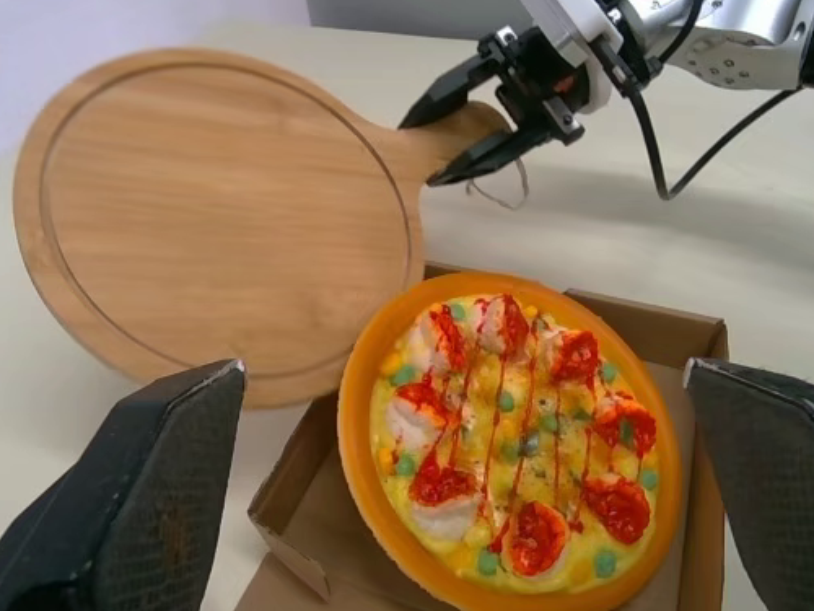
**Question:** What does the pizza seen at (515, 443) measure across?
A. 0.092 m
B. 0.143 m
C. 0.222 m
**Answer:** B. 0.143 m

**Question:** camera to the pizza seen at (515, 443) distance pls
A. 0.739 m
B. 0.466 m
C. 0.294 m
D. 1.173 m
**Answer:** C. 0.294 m

